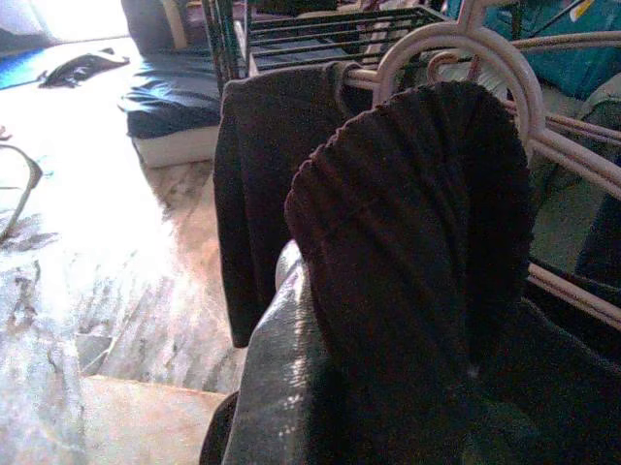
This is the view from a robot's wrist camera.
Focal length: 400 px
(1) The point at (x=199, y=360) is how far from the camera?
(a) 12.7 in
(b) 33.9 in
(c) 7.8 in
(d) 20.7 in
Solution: (b) 33.9 in
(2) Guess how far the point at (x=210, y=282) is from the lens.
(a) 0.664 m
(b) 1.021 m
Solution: (b) 1.021 m
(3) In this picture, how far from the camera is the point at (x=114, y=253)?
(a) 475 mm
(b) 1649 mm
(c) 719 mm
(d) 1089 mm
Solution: (d) 1089 mm
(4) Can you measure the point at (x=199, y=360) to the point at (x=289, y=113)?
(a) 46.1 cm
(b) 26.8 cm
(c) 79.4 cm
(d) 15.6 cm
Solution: (c) 79.4 cm
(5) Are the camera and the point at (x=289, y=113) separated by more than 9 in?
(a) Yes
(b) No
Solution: (b) No
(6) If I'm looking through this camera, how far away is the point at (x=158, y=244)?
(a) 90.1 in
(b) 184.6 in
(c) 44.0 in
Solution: (c) 44.0 in
